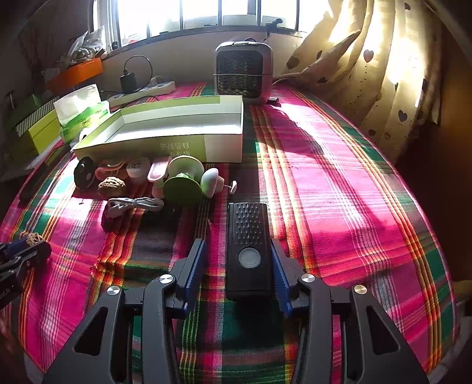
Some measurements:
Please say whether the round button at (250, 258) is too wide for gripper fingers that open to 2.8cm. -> No.
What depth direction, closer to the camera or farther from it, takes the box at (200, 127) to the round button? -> Closer.
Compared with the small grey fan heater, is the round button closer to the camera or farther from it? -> Closer.
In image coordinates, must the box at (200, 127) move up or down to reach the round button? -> Down.
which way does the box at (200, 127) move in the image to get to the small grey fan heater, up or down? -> Up.
